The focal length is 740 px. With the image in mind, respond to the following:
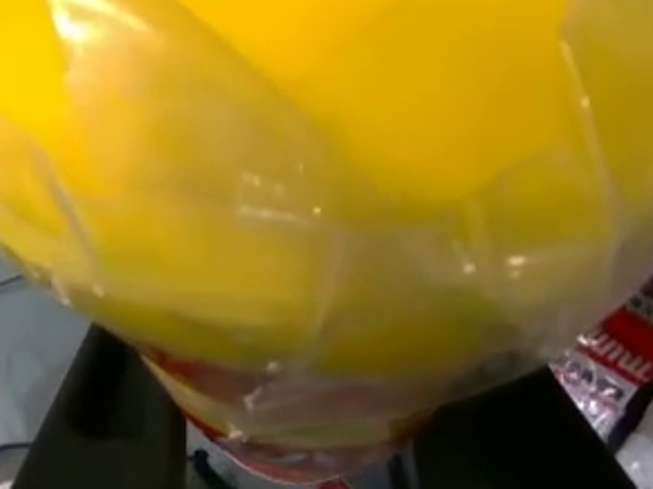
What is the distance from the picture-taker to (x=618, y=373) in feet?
2.174

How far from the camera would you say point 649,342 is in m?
0.684

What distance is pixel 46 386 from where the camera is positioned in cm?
120.7

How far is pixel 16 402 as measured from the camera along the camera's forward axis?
3.925 ft

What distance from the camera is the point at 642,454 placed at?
0.652m
